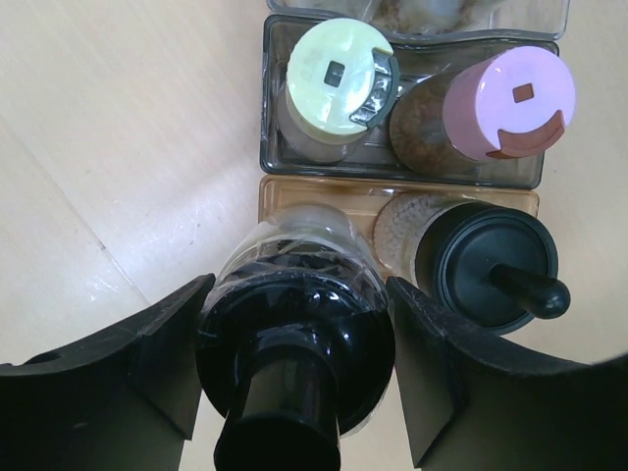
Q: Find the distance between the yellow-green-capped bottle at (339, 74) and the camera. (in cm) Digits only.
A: 15.6
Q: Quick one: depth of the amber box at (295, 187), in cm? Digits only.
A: 21.2
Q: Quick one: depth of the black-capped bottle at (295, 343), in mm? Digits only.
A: 91
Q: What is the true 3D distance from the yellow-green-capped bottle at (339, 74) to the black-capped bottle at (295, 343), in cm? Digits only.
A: 11.4
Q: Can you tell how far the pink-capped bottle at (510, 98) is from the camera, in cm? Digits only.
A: 16.3
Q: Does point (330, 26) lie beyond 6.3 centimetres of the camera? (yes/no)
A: yes
